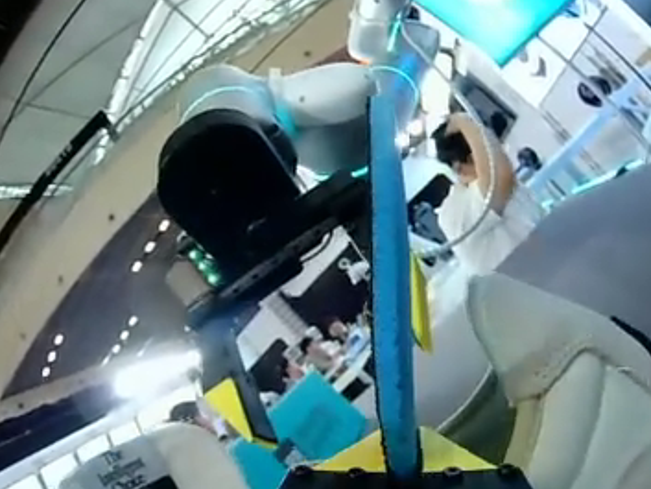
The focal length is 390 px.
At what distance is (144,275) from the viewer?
6.483 meters

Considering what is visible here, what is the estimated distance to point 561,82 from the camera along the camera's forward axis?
10.280ft

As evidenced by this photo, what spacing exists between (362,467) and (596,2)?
334.0cm

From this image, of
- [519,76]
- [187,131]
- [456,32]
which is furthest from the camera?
[519,76]

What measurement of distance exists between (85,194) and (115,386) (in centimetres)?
329.2

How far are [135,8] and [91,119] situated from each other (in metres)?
2.041

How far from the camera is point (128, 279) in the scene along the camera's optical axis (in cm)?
630.3

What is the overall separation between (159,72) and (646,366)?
6.855 meters

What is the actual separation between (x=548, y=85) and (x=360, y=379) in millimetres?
3473

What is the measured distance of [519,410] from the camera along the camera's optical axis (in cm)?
8.0

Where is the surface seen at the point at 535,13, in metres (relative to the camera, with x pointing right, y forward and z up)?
(0.669, 1.038, 0.829)

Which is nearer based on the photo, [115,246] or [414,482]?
[414,482]

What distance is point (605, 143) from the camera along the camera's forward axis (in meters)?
3.075

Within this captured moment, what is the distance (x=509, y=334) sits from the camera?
0.285 ft

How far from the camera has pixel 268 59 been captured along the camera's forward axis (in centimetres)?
581.3

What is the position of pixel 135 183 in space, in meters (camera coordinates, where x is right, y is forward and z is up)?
(-3.159, 5.850, 1.033)

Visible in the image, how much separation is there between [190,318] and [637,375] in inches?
8.68

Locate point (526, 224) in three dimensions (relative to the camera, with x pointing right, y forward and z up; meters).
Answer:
(0.645, 1.146, 0.076)

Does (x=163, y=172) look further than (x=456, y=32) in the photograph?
No

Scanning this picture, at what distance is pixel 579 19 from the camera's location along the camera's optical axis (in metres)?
1.245

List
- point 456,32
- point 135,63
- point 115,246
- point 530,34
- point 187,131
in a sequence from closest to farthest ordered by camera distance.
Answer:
point 187,131 < point 530,34 < point 456,32 < point 135,63 < point 115,246

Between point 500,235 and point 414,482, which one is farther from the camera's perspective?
point 500,235

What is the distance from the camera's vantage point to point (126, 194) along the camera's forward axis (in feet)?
19.234
